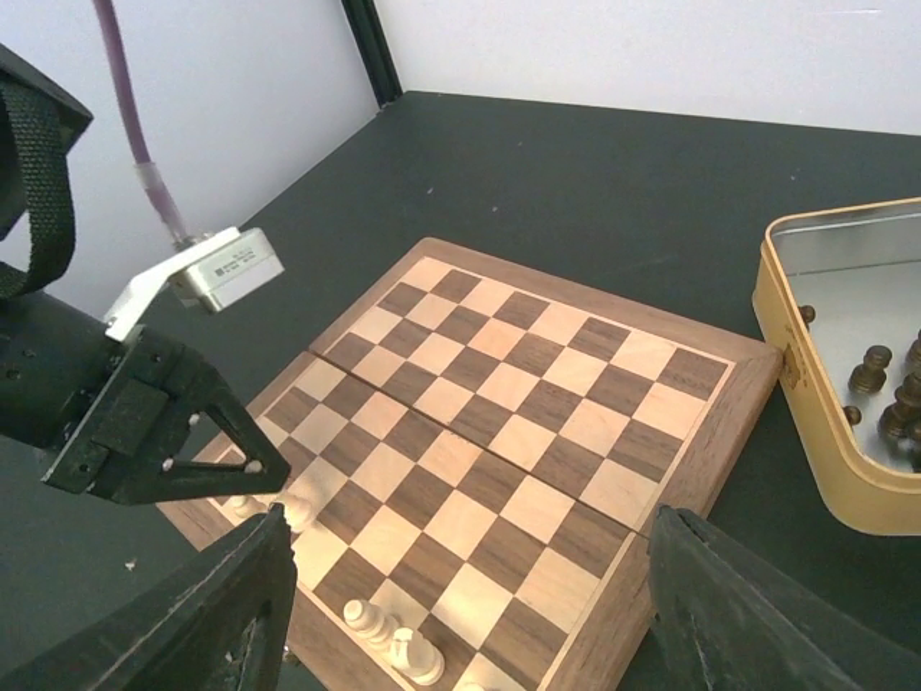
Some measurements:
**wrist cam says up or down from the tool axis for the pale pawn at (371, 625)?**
down

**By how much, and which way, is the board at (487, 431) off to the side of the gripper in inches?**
right: 0.5

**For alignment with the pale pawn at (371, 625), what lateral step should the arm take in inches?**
left: 1.6

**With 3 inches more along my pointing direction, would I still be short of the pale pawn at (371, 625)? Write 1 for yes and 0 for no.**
1

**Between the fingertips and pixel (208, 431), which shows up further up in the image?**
pixel (208, 431)

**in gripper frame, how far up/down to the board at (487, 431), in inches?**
down: 4.7

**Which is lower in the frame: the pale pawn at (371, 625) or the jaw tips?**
the pale pawn at (371, 625)

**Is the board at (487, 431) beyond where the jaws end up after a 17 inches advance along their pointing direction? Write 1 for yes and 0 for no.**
0

